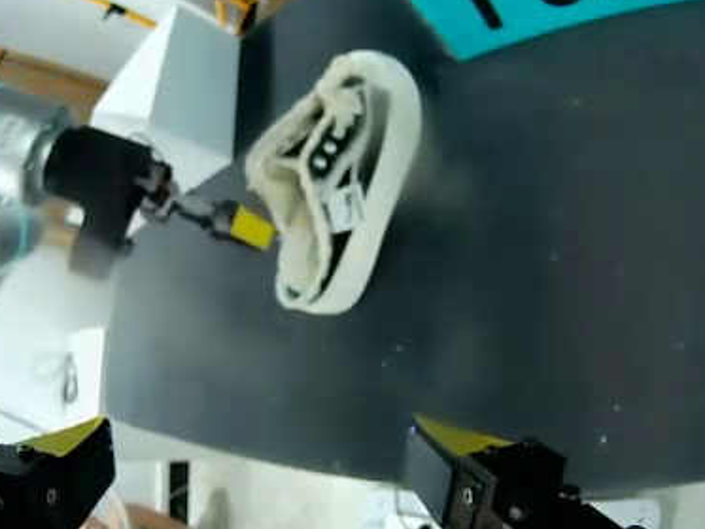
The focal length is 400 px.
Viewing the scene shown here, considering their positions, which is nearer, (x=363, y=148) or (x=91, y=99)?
(x=363, y=148)

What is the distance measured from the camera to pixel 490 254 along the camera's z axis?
0.964 ft

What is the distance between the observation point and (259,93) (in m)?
0.54

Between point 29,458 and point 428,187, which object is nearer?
point 29,458

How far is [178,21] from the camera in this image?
522 millimetres

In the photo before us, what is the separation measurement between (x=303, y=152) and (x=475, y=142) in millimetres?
146

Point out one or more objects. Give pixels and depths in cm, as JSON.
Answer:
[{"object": "shoe", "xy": [346, 169], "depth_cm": 31.9}]

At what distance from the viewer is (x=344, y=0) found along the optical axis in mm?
474

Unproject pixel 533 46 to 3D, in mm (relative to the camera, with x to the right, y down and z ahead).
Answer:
(175, -193, 298)

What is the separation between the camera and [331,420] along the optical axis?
1.116 feet

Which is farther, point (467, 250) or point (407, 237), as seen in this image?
point (407, 237)

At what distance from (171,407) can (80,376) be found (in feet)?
3.10

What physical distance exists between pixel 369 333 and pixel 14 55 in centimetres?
188.1

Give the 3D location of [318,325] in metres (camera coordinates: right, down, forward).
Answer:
(-0.032, 0.058, 0.378)

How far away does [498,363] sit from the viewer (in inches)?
10.62

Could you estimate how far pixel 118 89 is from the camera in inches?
26.91

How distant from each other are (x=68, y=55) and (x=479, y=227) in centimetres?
190.9

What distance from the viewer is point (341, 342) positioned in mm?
357
